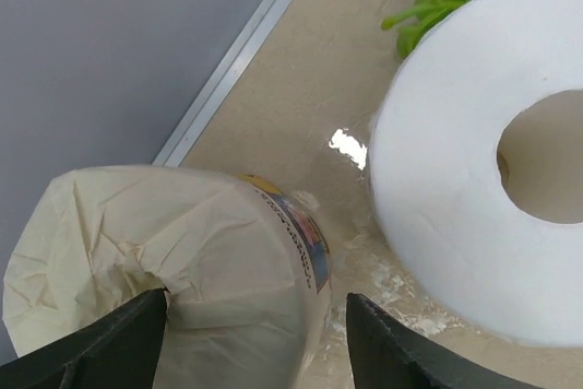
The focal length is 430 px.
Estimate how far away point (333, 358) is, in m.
0.248
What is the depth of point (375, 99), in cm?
23.4
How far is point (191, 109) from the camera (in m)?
0.261
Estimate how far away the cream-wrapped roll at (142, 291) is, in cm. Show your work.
True size ≈ 10.9 cm
Endpoints: (24, 232), (300, 370)
Size in the image = √((300 − 24)² + (370 − 232)²) = 309 px
Depth = focal length × true size / size in the image = 430 × 10.9 / 309 = 15.2 cm
